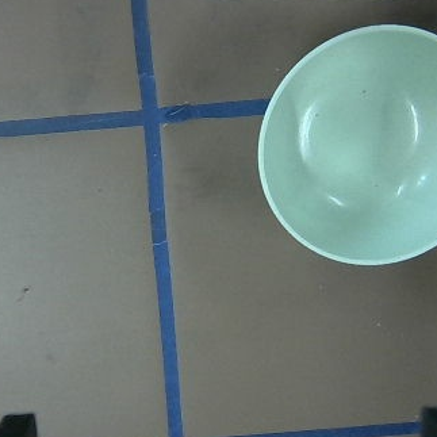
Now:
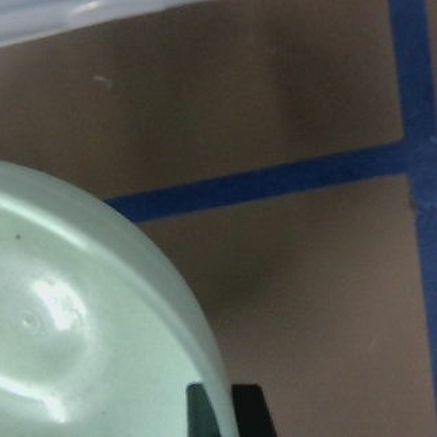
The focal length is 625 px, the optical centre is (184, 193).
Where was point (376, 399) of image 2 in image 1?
out of view
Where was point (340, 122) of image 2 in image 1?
out of view
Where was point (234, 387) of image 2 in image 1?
on the gripper
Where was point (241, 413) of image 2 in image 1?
on the gripper
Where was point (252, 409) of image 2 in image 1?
on the gripper
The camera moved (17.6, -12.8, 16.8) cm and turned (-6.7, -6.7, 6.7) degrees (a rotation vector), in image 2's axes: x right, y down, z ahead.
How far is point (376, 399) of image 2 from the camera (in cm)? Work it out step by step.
Same point in image 1: out of view, so can't triangulate
Depth ~ 22.0 cm
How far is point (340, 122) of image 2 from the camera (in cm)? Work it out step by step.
Same point in image 1: out of view, so can't triangulate
Depth ~ 18.6 cm
